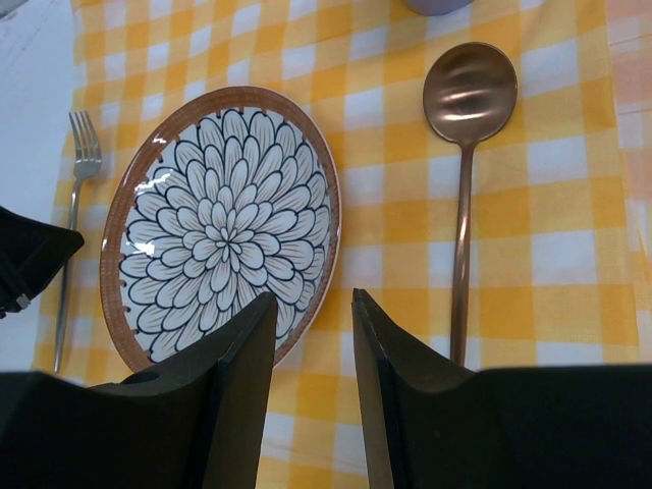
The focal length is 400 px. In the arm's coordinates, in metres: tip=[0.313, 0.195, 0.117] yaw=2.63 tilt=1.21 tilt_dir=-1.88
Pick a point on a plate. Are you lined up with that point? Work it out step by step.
Plate: pixel (219, 224)
Where the gripper would land if it went straight down: (393, 320)
Offset right in the picture: about -0.125 m
Offset up in the picture: about 0.075 m
Picture right, in the arm's axes = (cos(yaw), sin(yaw)) = (cos(2.63), sin(2.63)) = (-0.872, 0.490)
Picture up, in the arm's axes = (-sin(yaw), cos(yaw)) = (-0.490, -0.872)
Move = offset right * picture right + offset up * picture up = -0.125 * (-0.872, 0.490) + 0.075 * (-0.490, -0.872) = (0.072, -0.127) m
Goal = tip + move = (0.313, 0.195) + (0.072, -0.127) = (0.385, 0.068) m
Distance to move = sqrt(0.072^2 + (-0.127)^2) = 0.146 m
Lined up (within 0.02 m)? 0.146 >= 0.02, so no
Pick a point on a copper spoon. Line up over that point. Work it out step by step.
Copper spoon: pixel (467, 152)
Where the gripper would land if it went straight down: (393, 320)
Offset right in the picture: about 0.050 m
Offset up in the picture: about 0.087 m
Picture right, in the arm's axes = (cos(yaw), sin(yaw)) = (cos(2.63), sin(2.63)) = (-0.872, 0.490)
Picture up, in the arm's axes = (-sin(yaw), cos(yaw)) = (-0.490, -0.872)
Move = offset right * picture right + offset up * picture up = 0.050 * (-0.872, 0.490) + 0.087 * (-0.490, -0.872) = (-0.086, -0.051) m
Goal = tip + move = (0.313, 0.195) + (-0.086, -0.051) = (0.227, 0.144) m
Distance to move = sqrt((-0.086)^2 + (-0.051)^2) = 0.100 m
Lined up before the move (within 0.02 m)? 0.100 >= 0.02, so no
